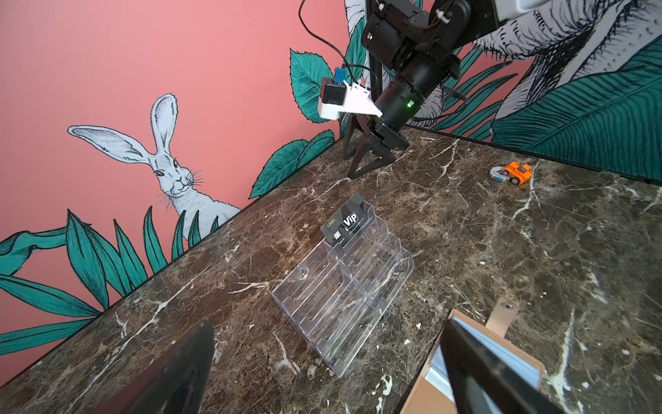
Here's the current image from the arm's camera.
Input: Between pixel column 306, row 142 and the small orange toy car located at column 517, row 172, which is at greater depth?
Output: Pixel column 306, row 142
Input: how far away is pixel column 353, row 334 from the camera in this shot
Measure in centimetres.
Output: 34.2 centimetres
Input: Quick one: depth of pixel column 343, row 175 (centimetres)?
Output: 61.6 centimetres
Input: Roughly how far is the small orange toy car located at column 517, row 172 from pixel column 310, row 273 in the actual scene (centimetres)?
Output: 45.5 centimetres
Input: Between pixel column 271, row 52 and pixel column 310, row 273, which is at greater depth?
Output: Pixel column 271, row 52
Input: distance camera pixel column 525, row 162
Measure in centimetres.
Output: 51.4 centimetres
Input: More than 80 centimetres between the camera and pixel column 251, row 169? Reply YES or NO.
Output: NO
